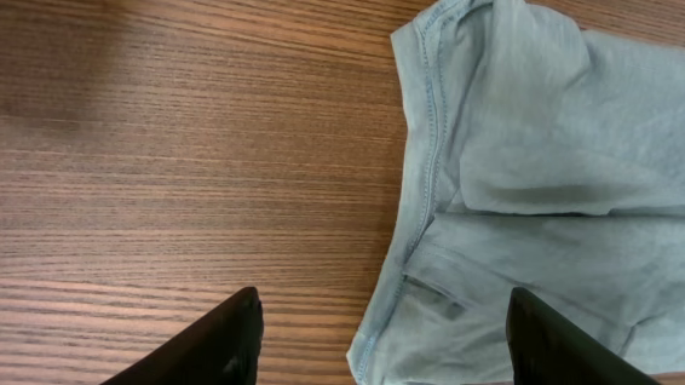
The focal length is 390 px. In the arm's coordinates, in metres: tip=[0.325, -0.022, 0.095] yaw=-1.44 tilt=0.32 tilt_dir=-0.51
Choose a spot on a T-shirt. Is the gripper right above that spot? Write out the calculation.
T-shirt: pixel (581, 191)
Going straight down, the gripper lands at: (344, 191)
Offset right in the image ≈ 0.139 m
Offset up in the image ≈ -0.007 m
Image right, in the arm's axes = (cos(yaw), sin(yaw)) = (cos(-1.44), sin(-1.44)) = (0.130, -0.991)
Image up, in the arm's axes = (-sin(yaw), cos(yaw)) = (0.991, 0.130)
Move = offset right · image right + offset up · image up = 0.139 · (0.130, -0.991) + (-0.007) · (0.991, 0.130) = (0.011, -0.139) m
Goal = tip + move = (0.325, -0.022) + (0.011, -0.139) = (0.336, -0.161) m
Length of the move = √(0.011² + (-0.139)²) = 0.139 m
Lined up (within 0.02 m)? 0.139 ≥ 0.02, so no
